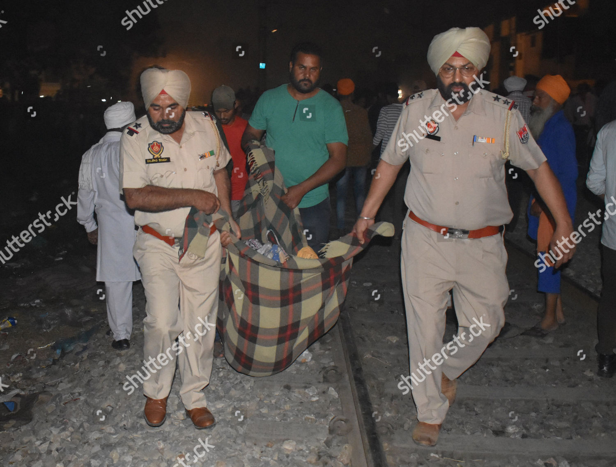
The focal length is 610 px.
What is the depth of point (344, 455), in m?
3.90
